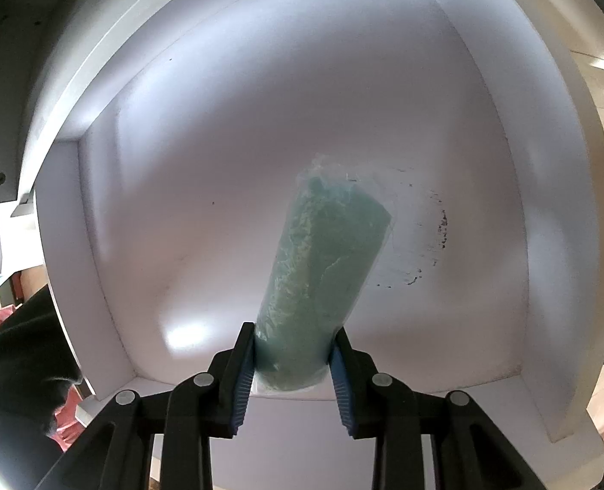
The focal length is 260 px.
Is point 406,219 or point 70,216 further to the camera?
point 70,216

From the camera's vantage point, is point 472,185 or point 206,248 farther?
point 206,248

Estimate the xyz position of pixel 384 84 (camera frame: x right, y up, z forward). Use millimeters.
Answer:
(54, 106, 144)

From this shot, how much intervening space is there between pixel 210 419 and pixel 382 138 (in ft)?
0.547

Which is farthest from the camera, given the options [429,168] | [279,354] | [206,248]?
[206,248]

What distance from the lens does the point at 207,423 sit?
6.2cm

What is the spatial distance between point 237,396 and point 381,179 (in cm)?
14.0

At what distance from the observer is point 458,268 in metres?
0.143

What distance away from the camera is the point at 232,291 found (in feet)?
0.642

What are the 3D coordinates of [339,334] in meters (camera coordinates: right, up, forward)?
(0.017, -0.040, 0.111)

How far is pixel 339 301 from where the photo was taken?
100 millimetres

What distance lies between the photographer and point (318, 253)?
9.4cm

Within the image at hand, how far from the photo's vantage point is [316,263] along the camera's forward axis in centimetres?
9.5

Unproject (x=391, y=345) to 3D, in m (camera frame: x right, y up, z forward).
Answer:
(0.061, -0.068, 0.162)

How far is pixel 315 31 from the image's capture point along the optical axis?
148 mm

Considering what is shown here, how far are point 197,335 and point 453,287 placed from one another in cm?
21.1

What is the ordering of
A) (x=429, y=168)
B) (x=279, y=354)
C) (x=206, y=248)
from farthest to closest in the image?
(x=206, y=248)
(x=429, y=168)
(x=279, y=354)

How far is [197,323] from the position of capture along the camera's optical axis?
0.212 m

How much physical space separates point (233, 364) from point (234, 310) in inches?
4.46

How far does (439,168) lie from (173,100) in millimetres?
225

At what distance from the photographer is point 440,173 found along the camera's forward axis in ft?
0.464

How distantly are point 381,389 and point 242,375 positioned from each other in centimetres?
5.1

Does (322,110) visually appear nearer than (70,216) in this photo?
Yes
